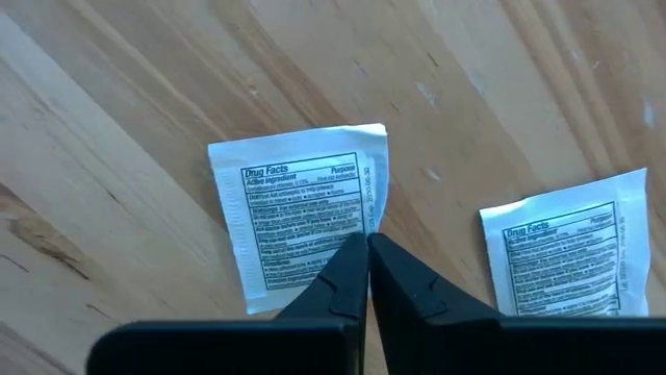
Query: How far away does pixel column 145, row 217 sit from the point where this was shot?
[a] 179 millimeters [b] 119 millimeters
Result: b
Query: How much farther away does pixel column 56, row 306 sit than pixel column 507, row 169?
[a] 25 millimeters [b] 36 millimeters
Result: a
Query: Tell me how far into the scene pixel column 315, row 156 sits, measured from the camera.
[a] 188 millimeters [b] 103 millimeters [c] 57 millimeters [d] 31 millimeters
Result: b
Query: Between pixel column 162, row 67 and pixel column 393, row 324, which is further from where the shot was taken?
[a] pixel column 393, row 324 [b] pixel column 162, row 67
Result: b
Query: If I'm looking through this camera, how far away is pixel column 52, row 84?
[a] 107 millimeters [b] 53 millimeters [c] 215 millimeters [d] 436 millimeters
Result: a
